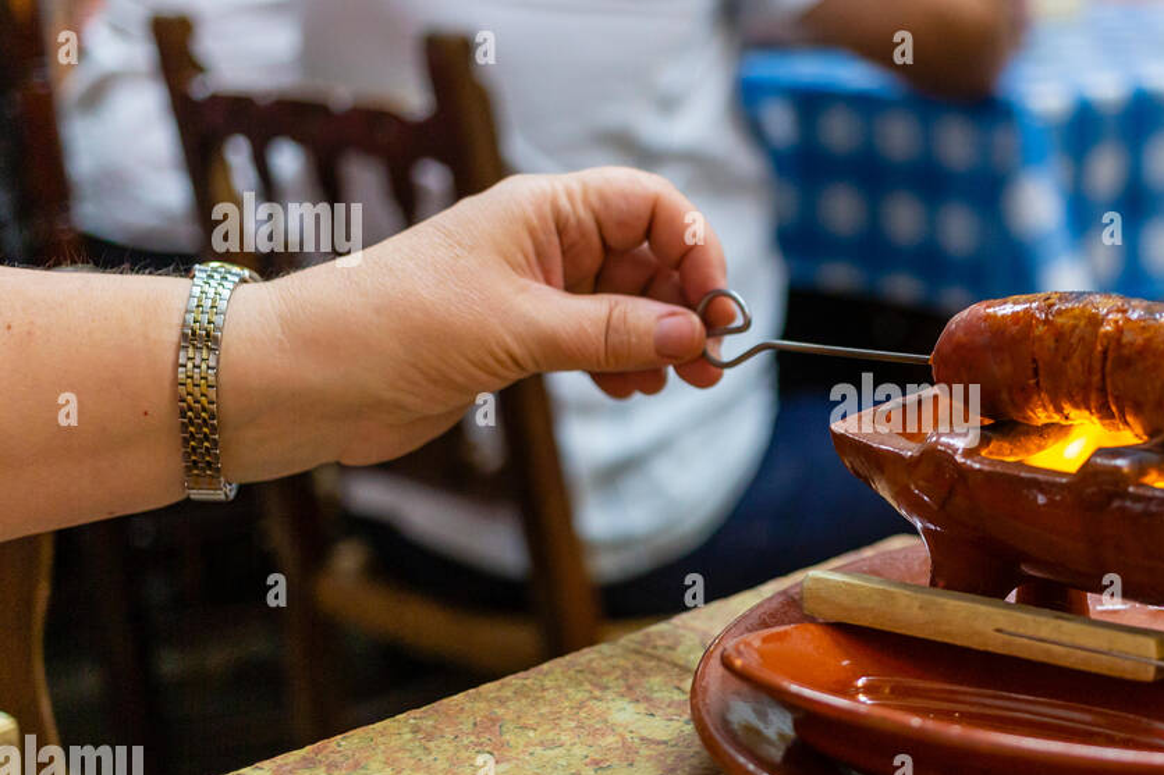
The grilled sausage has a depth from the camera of 660 millimeters.
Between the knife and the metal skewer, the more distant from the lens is the metal skewer.
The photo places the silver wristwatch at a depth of 724 millimeters.
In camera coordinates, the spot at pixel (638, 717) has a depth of 719 millimeters.
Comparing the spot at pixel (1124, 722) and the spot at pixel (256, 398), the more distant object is the spot at pixel (256, 398).
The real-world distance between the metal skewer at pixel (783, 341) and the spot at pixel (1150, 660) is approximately 184 millimeters.
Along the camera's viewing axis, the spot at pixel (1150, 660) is 624 millimeters out.
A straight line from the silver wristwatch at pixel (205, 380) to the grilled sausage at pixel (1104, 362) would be 268 millimeters long.
